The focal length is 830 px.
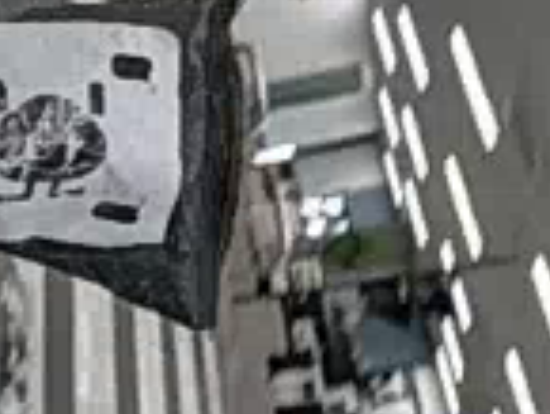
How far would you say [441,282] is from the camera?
7052 mm

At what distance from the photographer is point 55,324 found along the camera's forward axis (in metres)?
3.130

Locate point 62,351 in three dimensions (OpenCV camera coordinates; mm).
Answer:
(-825, 555, 3177)

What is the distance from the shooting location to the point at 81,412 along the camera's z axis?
3.256 m

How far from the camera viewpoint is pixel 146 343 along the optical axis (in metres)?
4.470

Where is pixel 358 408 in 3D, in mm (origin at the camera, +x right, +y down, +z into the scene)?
(933, 2320, 10020)

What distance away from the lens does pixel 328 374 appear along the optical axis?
32.743 feet

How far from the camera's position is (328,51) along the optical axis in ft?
31.679

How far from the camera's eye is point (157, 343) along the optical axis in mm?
4732

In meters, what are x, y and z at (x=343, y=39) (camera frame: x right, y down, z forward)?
(0.775, -1.951, 9.591)

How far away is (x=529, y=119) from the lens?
20.391ft

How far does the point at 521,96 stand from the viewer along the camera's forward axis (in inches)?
247.57
